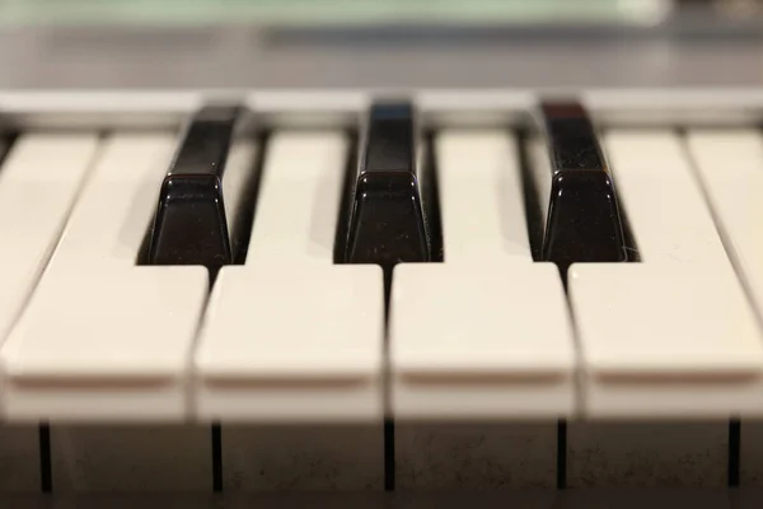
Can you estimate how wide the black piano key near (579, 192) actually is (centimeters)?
1
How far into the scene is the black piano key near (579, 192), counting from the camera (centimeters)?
27
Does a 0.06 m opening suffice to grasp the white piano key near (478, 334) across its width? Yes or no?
yes
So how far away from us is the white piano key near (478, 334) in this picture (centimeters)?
23
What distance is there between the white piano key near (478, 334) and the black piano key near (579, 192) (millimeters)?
40
